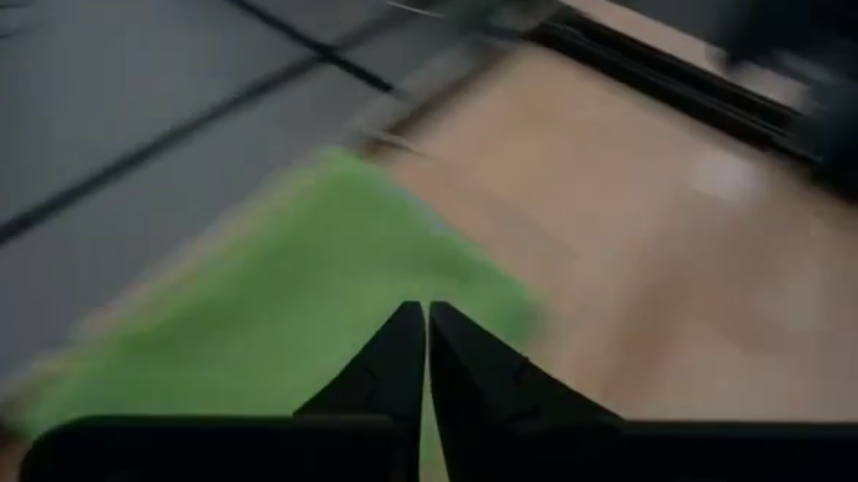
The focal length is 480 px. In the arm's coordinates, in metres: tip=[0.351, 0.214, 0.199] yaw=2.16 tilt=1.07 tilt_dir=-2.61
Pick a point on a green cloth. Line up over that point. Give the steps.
Green cloth: pixel (236, 342)
Spot straight below the gripper: below the image
Offset right in the image ≈ -0.072 m
Offset up in the image ≈ 0.056 m
Image right, in the arm's axes = (cos(yaw), sin(yaw)) = (cos(2.16), sin(2.16)) = (-0.556, 0.831)
Image up, in the arm's axes = (-sin(yaw), cos(yaw)) = (-0.831, -0.556)
Move = offset right × image right + offset up × image up = -0.072 × (-0.556, 0.831) + 0.056 × (-0.831, -0.556) = (-0.007, -0.091) m
Goal = tip + move = (0.351, 0.214) + (-0.007, -0.091) = (0.344, 0.123) m
Length of the move = √((-0.007)² + (-0.091)²) = 0.091 m
Lined up before moving (within 0.02 m)? 0.091 ≥ 0.02, so no
